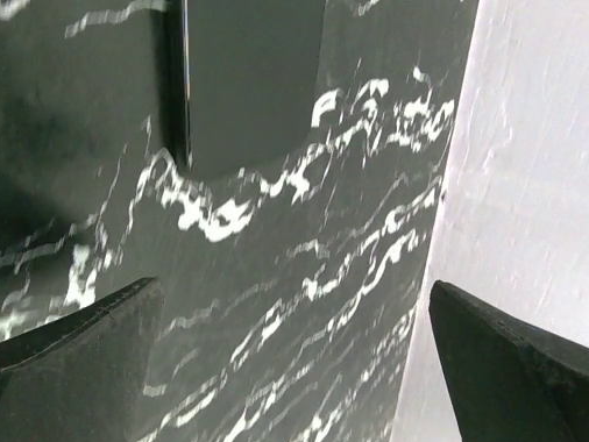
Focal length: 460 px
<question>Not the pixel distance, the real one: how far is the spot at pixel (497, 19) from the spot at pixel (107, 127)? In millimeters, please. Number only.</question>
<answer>313</answer>
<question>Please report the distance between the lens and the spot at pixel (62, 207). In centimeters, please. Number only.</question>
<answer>13.9</answer>
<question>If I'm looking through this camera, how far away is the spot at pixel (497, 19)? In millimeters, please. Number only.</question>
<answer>340</answer>
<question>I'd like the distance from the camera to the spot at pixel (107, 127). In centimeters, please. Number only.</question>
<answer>14.2</answer>
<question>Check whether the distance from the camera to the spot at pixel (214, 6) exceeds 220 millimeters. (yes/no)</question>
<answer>No.</answer>
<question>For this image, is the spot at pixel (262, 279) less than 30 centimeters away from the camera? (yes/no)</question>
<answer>Yes.</answer>
